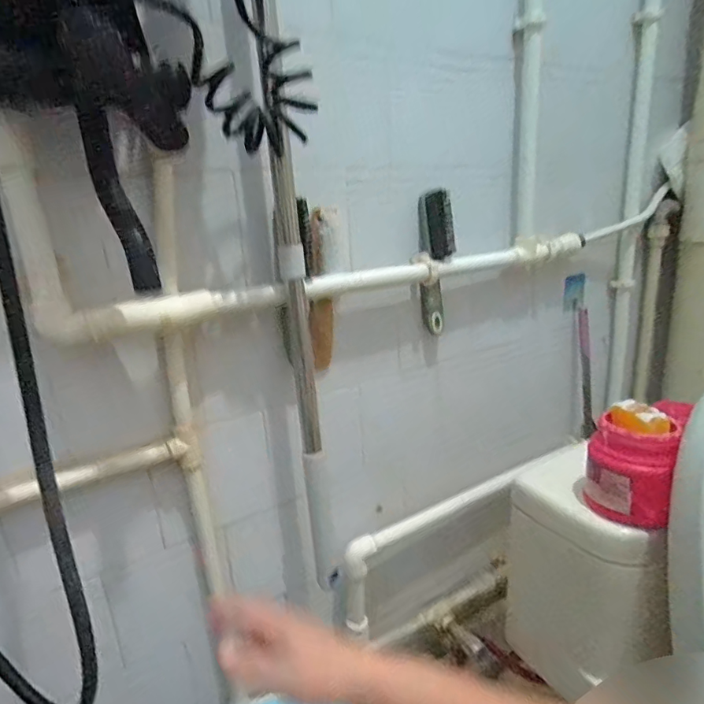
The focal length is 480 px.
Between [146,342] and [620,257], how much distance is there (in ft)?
2.970

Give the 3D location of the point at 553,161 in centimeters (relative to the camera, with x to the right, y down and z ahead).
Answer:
(44.5, -42.1, 106.9)

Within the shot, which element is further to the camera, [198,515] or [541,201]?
[541,201]

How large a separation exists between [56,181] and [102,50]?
4.93 inches

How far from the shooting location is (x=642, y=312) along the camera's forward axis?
3.581 ft

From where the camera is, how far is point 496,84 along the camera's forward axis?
2.497ft

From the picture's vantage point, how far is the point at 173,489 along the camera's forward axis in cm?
60.2

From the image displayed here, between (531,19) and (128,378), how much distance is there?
29.09 inches

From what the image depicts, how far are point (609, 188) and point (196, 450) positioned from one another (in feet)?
2.933

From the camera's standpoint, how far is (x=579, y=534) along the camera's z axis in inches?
22.80

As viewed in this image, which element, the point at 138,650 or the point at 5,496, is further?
the point at 138,650

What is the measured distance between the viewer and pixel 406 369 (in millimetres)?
762

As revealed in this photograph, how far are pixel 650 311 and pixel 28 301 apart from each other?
1182 mm

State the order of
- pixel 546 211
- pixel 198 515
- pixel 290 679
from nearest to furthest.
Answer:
pixel 290 679, pixel 198 515, pixel 546 211

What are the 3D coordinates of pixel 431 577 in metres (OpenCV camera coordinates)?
(0.161, 0.455, 0.975)

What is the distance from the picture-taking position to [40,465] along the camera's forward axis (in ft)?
1.350

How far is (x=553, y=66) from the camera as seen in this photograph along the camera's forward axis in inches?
43.90

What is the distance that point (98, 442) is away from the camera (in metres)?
0.531

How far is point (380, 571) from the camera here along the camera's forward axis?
0.992 m

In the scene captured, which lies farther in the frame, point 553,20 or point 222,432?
point 553,20

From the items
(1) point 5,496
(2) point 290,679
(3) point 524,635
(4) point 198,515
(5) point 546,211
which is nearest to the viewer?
(2) point 290,679

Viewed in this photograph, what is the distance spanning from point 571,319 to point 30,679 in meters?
0.991

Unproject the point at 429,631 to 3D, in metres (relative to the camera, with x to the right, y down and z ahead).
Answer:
(0.135, 0.487, 0.841)
